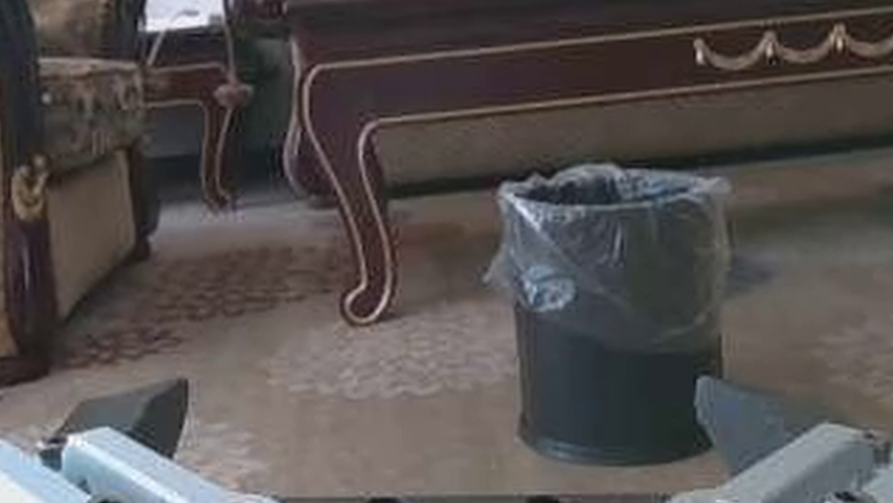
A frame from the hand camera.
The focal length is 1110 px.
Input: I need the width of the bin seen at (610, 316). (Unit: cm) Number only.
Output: 20
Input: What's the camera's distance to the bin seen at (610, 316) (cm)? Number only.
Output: 108
